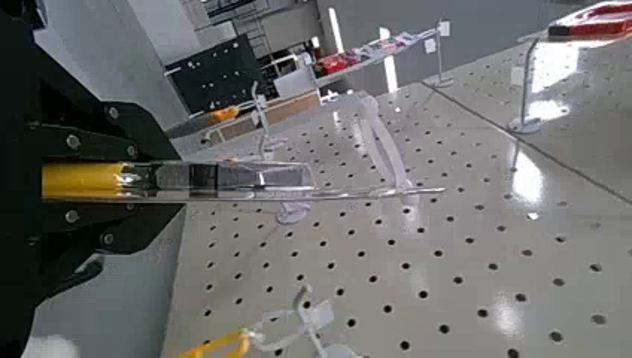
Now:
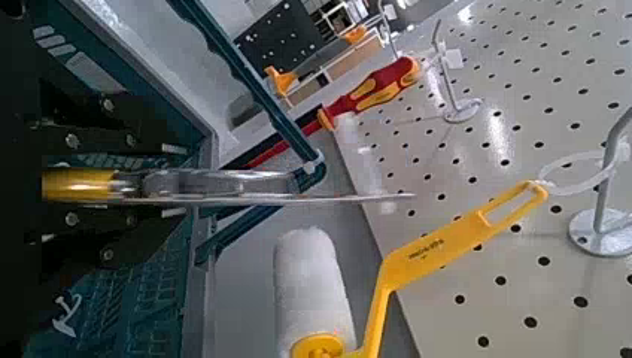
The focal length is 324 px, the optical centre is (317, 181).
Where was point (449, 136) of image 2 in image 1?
[272, 236]
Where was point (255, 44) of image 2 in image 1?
[196, 72]
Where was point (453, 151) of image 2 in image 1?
[269, 253]
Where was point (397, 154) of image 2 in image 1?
[226, 243]
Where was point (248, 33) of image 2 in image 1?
[190, 60]
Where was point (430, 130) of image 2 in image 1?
[261, 225]
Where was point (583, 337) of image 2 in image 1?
out of view
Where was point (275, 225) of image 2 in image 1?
[97, 292]
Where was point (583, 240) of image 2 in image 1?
out of view
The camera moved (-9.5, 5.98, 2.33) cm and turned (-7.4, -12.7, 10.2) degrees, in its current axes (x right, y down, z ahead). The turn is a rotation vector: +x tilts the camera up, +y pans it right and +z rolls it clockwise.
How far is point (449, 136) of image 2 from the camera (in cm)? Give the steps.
Match in image 1: (272, 236)
Lens distortion: small
With the camera's turn undone = (272, 236) rotated by (7.4, 12.7, -10.2) degrees = (351, 194)
Shift in x = 351 − 449 = -98 px
Pixels from centre = 351 − 317 = 34 px
Depth = (focal length × move right − pixels from centre × move ahead) / shift = (324 × (-9.5) − 34 × 2.33) / (-98) = (-3078 − 79.22) / (-98) = -3157.22 / (-98) = 32.2 cm
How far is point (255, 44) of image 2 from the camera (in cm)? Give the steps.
Match in image 1: (196, 72)
Lens distortion: small
With the camera's turn undone = (196, 72) rotated by (7.4, 12.7, -10.2) degrees = (248, 49)
Shift in x = 248 − 255 = -7 px, too small to triangulate
Depth ≈ 414.7 cm
